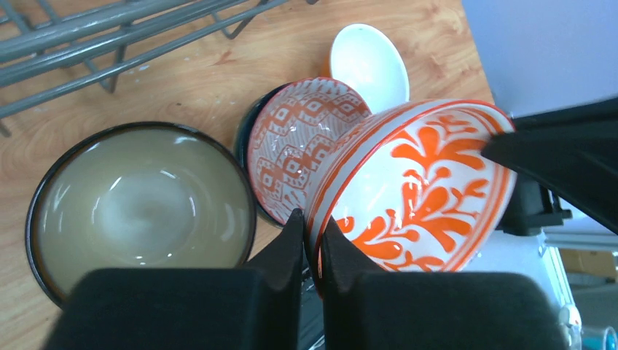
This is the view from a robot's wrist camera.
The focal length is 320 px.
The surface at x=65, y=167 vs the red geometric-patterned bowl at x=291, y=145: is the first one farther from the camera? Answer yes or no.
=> No.
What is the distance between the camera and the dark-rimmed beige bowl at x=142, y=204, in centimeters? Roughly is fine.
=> 21 cm.
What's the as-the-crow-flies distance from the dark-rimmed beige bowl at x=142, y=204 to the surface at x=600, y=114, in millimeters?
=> 244 mm.
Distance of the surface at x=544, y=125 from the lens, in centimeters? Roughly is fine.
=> 13 cm.
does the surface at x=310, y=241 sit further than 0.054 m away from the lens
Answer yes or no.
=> Yes.
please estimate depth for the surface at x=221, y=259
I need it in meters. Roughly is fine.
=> 0.20 m.
